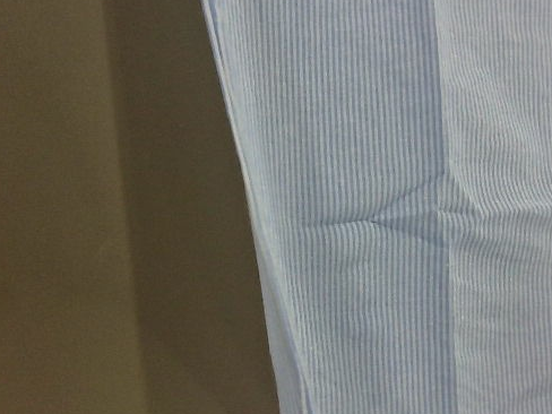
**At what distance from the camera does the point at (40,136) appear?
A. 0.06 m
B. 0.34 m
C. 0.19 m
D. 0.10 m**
C

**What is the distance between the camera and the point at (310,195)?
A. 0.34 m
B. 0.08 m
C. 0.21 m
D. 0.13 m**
C

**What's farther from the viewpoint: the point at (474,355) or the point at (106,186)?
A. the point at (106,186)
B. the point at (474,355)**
B

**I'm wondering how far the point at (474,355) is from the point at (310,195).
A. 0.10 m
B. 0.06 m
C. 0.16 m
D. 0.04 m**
A

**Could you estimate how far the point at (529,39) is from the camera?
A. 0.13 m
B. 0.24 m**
B

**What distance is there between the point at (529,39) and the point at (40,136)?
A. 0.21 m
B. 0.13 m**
A

